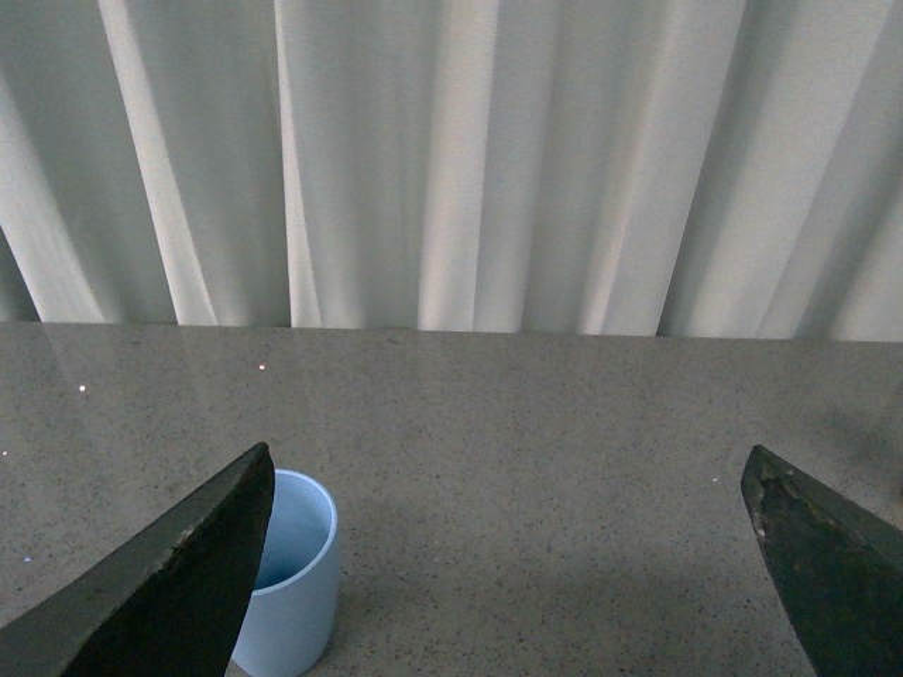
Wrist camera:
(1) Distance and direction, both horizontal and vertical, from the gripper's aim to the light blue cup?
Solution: 0.091 meters left, 0.194 meters down
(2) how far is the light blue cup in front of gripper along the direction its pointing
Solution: around 0.096 meters
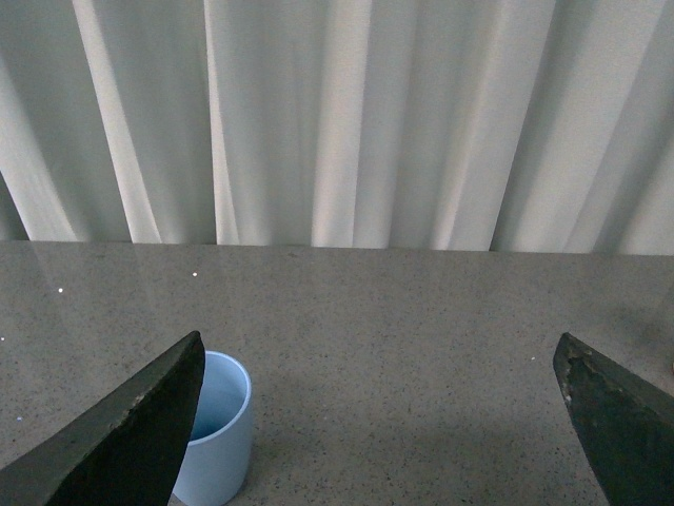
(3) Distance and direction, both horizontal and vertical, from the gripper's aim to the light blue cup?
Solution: 0.091 meters left, 0.195 meters down
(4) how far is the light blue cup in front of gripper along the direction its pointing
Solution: around 0.097 meters
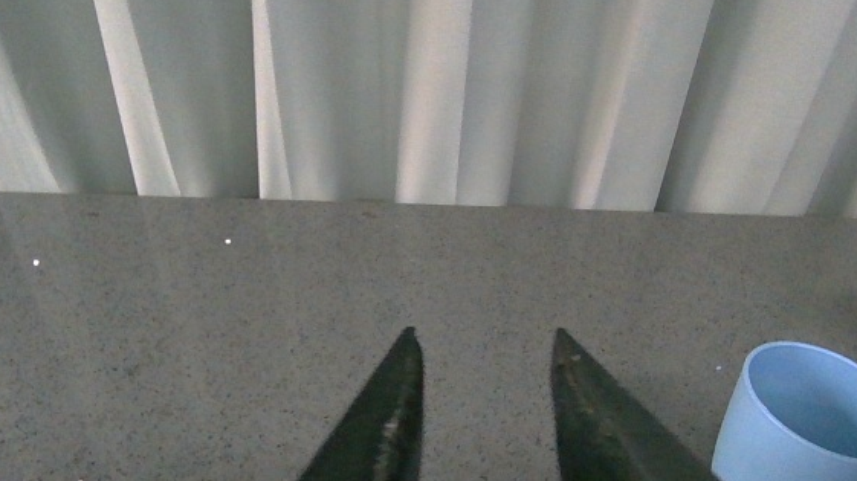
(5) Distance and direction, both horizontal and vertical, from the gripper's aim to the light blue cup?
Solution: 0.217 meters right, 0.188 meters down
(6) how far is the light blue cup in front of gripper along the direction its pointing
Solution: around 0.161 meters
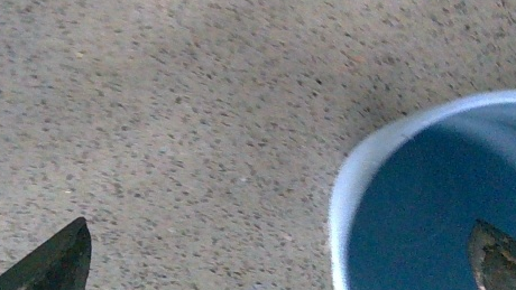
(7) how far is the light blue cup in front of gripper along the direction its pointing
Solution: around 0.050 meters
